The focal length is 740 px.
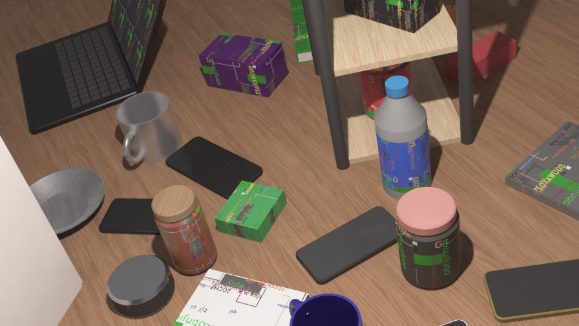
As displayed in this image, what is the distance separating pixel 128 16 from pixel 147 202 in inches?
18.71

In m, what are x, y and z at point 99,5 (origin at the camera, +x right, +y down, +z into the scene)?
(-0.429, -0.355, 1.663)

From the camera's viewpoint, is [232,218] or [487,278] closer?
[487,278]

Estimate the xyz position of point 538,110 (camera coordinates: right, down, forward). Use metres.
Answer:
(0.381, -0.081, 1.129)

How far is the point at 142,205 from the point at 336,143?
0.309 m

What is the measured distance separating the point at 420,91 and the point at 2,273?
688mm

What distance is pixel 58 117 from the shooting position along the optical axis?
4.365ft

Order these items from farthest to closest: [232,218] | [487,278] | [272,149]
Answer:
[272,149] > [232,218] > [487,278]

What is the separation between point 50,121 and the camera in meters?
1.326

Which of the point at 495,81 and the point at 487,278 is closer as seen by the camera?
the point at 487,278

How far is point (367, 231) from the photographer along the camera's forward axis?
994 mm

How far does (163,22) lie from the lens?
61.06 inches

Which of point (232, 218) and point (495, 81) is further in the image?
point (495, 81)

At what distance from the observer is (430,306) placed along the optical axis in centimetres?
89.6

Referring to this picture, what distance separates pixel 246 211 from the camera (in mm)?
1036

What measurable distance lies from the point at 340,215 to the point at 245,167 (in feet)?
0.607

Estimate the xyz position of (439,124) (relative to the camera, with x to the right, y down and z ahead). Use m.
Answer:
(0.229, -0.059, 1.131)

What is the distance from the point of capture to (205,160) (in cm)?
116.9

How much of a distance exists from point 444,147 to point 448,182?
3.04 inches

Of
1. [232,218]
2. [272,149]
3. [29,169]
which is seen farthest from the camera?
[29,169]

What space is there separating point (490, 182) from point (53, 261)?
1.978 ft

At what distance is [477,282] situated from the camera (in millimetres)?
910

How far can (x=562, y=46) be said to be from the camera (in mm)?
1238
